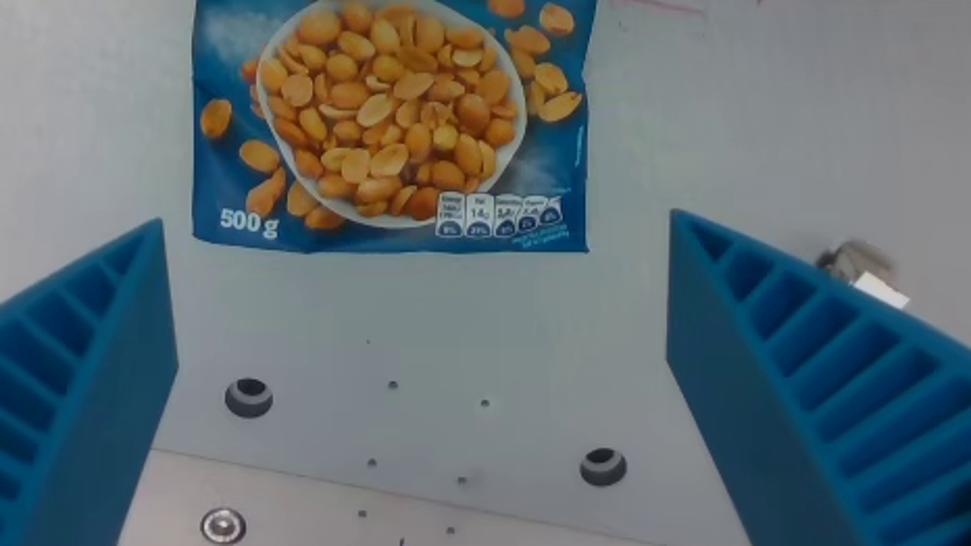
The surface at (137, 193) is 0.0 cm above the table.
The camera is 41.0 cm above the table.
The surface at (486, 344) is 0.0 cm above the table.
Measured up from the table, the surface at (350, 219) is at 2.3 cm.
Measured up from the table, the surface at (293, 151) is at 2.2 cm.
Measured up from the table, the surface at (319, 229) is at 2.4 cm.
